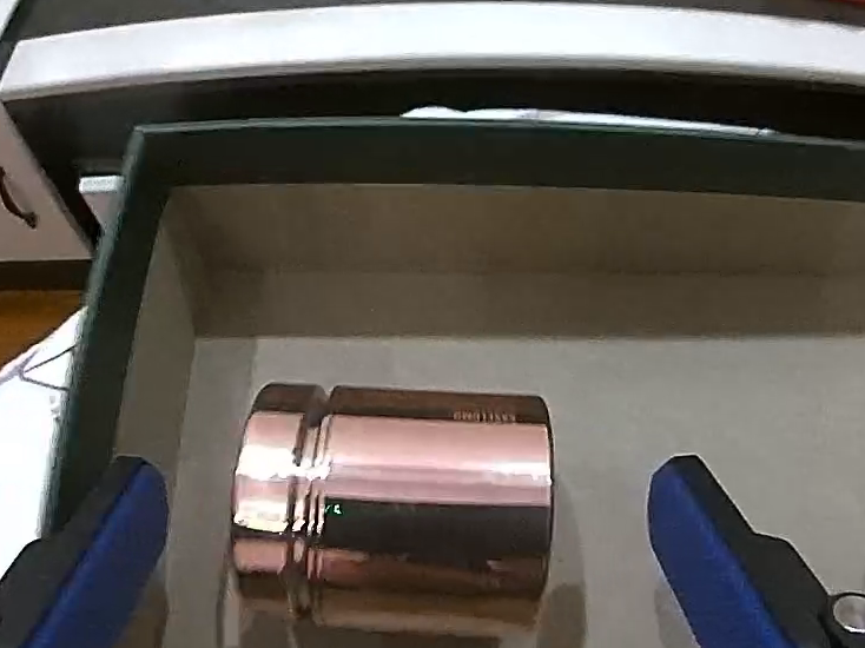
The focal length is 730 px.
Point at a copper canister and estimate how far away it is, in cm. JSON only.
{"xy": [375, 508], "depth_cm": 11.9}
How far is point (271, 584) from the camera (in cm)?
11.8
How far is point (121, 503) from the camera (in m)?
0.096
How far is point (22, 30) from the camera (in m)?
0.709
